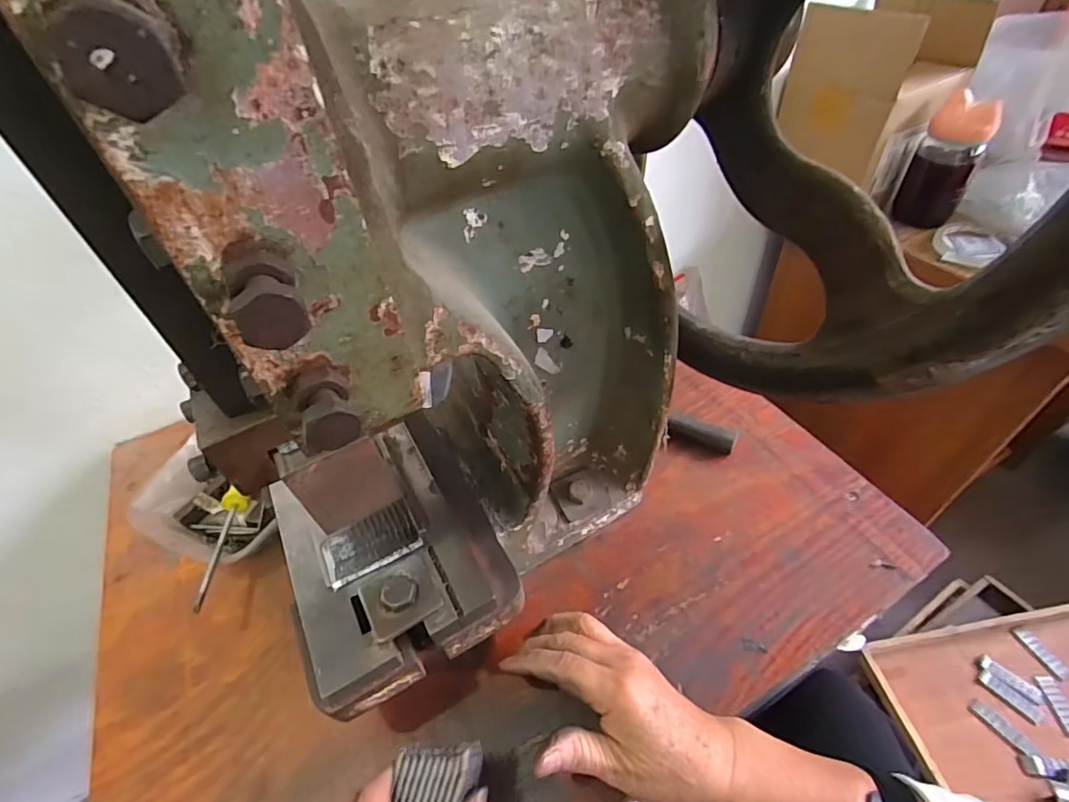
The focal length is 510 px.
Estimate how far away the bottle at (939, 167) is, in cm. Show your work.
Edge pixels: (969, 89), (898, 223)
Actual size ≈ 18.8 cm
Size in the image = √((969 − 898)² + (223 − 89)²) = 152 px
Distance from the camera = focal length × actual size / size in the image = 510 × 18.8 / 152 = 63.1 cm
